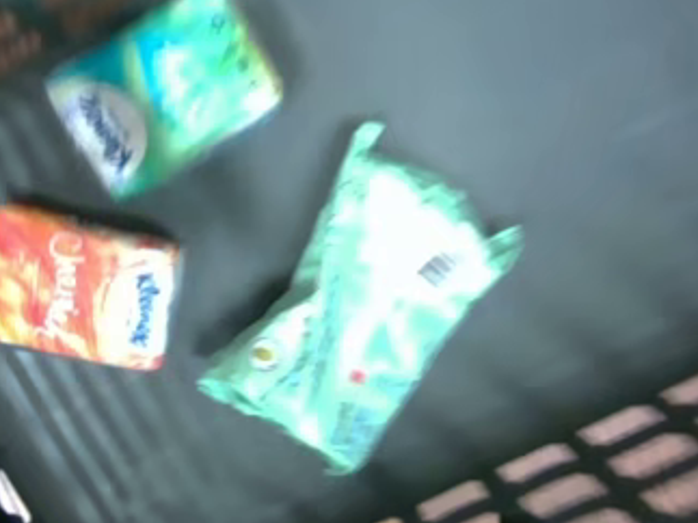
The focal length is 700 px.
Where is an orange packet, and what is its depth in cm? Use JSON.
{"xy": [78, 282], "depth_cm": 26.5}
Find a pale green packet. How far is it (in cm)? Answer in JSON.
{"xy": [323, 368], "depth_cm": 27.3}
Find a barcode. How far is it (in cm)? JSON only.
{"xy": [437, 269], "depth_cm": 26.9}
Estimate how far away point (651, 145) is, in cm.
28.0
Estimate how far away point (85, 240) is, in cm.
26.4
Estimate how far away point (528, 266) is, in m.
0.291
